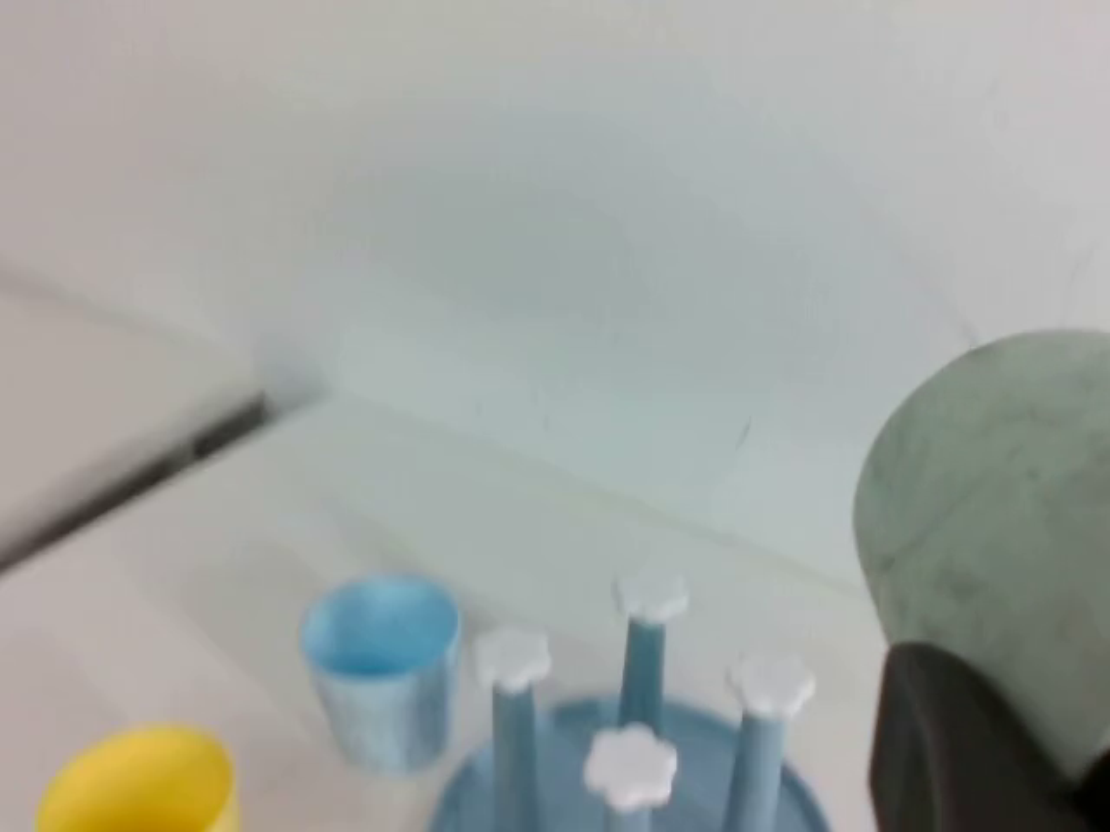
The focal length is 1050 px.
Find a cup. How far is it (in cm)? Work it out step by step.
Pixel: (378, 637)
Edge pixels: (380, 578), (380, 770)
Apparent span = 770 - 578 = 192 px
Actual span: about 9.5 cm
Depth = focal length * actual span / apparent span = 1050 * 9.5 / 192 = 52.0 cm
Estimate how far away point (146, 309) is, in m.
0.92
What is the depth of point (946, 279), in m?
0.53
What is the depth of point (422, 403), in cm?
77.7
